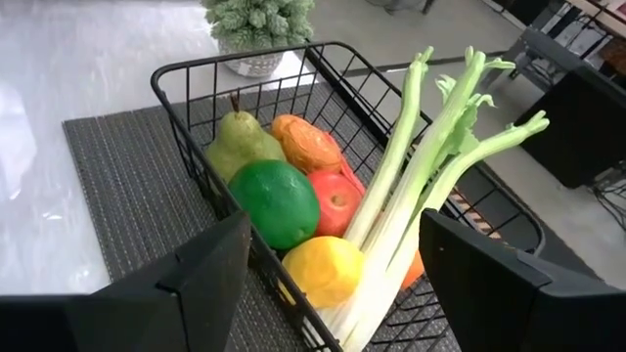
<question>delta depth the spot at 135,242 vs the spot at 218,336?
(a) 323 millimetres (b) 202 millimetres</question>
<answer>b</answer>
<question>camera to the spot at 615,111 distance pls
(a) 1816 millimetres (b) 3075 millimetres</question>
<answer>a</answer>
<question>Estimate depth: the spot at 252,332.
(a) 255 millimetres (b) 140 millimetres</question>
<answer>a</answer>
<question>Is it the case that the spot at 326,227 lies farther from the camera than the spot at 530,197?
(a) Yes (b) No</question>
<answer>b</answer>
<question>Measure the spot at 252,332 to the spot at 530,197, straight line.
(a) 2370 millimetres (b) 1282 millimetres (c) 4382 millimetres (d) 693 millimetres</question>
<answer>a</answer>
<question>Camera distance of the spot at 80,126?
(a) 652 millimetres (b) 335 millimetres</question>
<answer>b</answer>
